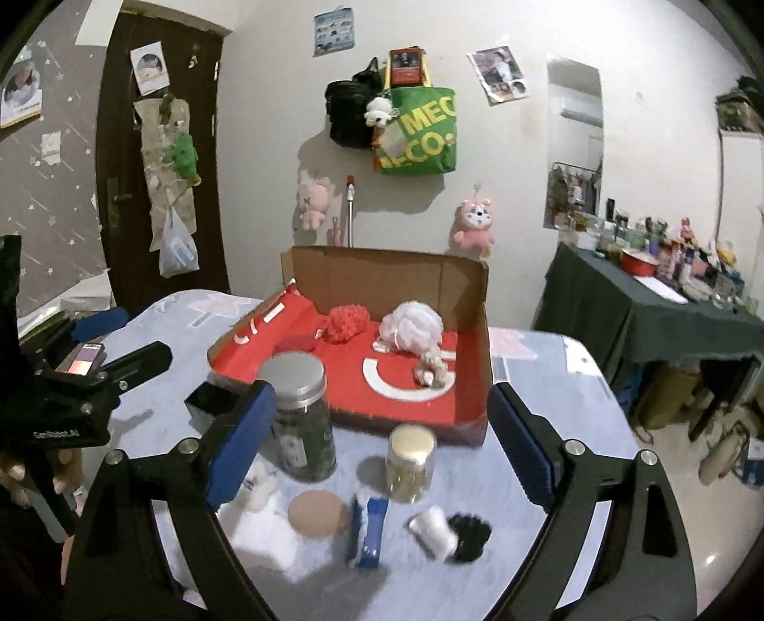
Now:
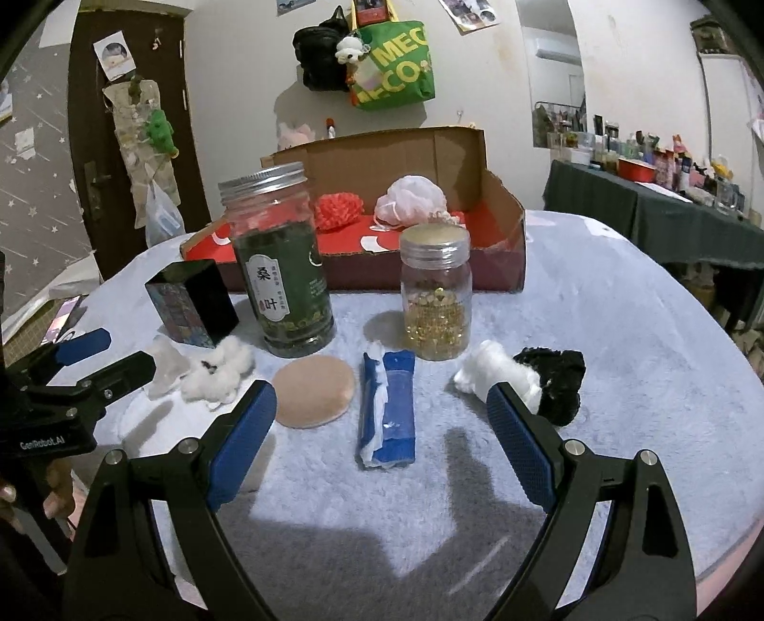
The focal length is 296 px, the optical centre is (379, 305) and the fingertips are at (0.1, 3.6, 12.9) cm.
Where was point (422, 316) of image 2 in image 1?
[398, 473]
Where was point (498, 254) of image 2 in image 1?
[464, 430]
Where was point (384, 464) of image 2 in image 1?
[361, 568]
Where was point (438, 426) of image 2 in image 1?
[394, 549]
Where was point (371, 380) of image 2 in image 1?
[358, 520]
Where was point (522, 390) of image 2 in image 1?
[444, 546]
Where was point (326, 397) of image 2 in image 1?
[328, 524]
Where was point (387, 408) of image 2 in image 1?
[366, 539]
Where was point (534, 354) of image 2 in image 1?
[459, 524]
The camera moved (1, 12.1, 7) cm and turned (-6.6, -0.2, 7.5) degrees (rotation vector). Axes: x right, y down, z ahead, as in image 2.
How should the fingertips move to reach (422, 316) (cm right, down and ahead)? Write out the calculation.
In image 1: (398, 473)
Lens distortion: too large to triangulate
Depth: about 17.1 cm
Right of the camera = (x - centre x) * depth / focal length = (422 - 379) * 17.1 / 296 = 2.5 cm
Down from the camera = (y - centre y) * depth / focal length = (316 - 305) * 17.1 / 296 = 0.6 cm
Offset = (right, down, depth) - fingertips = (2.5, 0.6, 17.1) - (0.1, 3.6, 12.9) = (2.4, -3.0, 4.2) cm
Would closing now pinch that exact spot? no
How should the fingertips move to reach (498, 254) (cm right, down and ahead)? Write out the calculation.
In image 1: (464, 430)
Lens distortion: too large to triangulate
Depth: about 21.4 cm
Right of the camera: about 9.2 cm
Down from the camera: about -3.9 cm
Offset = (right, down, depth) - fingertips = (9.2, -3.9, 21.4) - (0.1, 3.6, 12.9) = (9.1, -7.5, 8.5) cm
Would closing now pinch that exact spot? no
